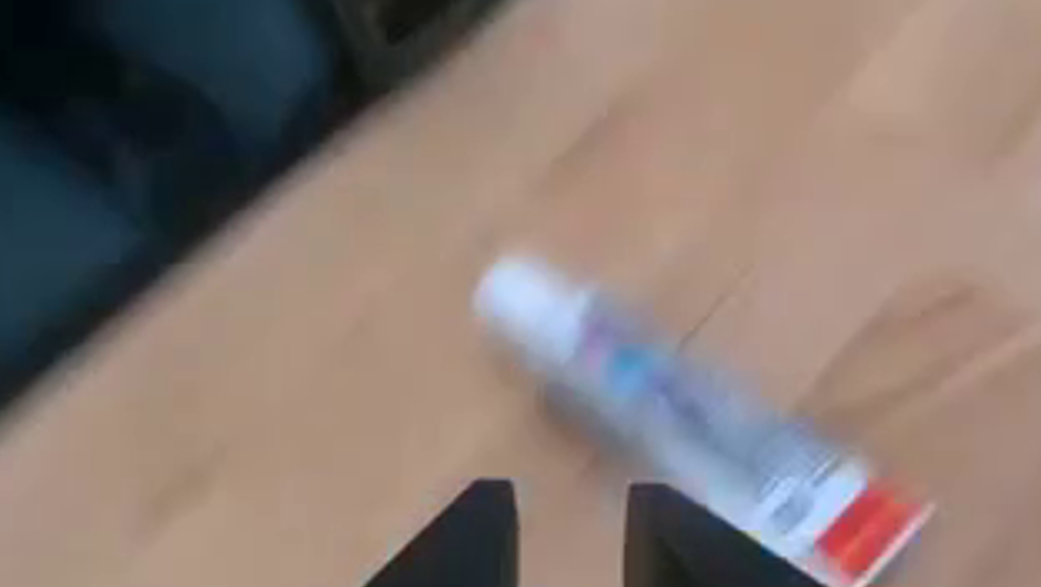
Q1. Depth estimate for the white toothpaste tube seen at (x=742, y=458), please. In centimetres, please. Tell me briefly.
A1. Depth: 20.8 cm.

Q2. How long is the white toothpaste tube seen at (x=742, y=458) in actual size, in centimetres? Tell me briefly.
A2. It measures roughly 9.9 cm.

